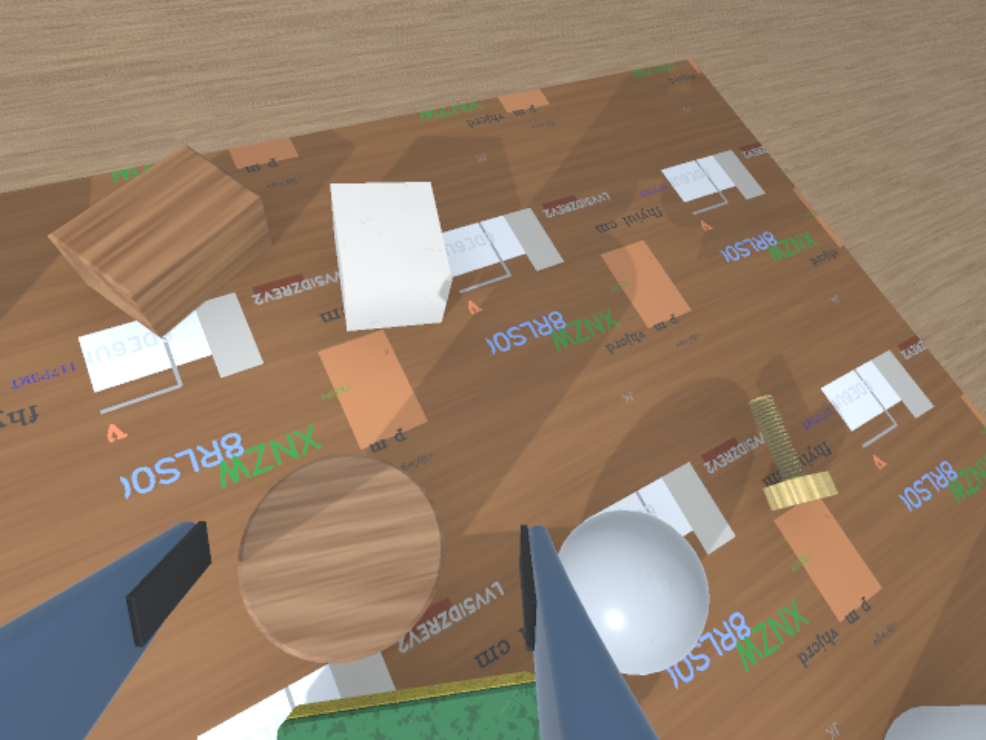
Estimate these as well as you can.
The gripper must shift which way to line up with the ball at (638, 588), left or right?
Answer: Confirmed: right.
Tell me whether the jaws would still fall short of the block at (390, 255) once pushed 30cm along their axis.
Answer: No.
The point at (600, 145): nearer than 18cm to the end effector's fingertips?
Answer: No.
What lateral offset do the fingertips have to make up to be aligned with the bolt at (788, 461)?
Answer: Should be 17.0cm to the right.
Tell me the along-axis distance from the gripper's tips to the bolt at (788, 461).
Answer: Close to 11.6cm.
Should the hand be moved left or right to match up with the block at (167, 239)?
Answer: Left, as far as I can tell.
